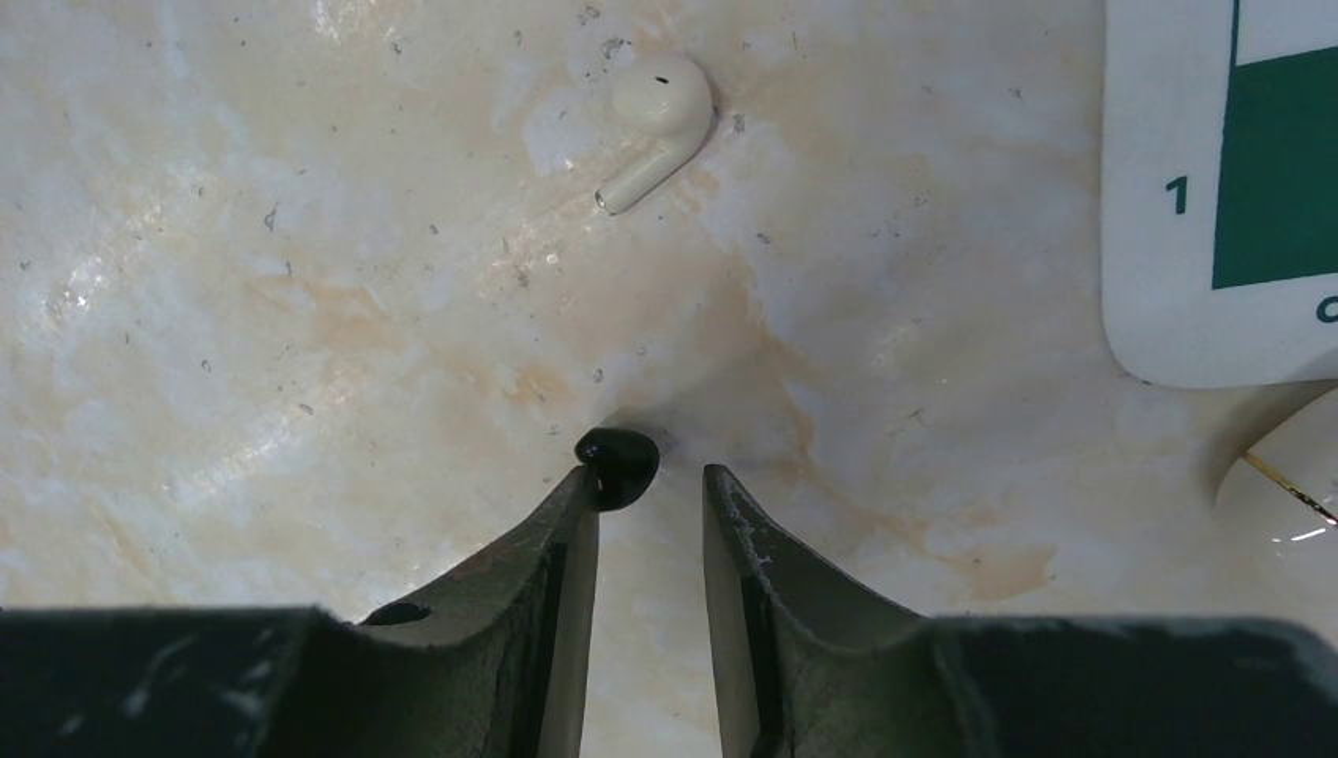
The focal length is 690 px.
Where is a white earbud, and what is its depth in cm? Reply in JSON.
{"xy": [661, 93], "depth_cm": 11.9}
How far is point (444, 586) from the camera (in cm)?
8.3
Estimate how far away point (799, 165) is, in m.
0.13
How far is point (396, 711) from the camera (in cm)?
4.3
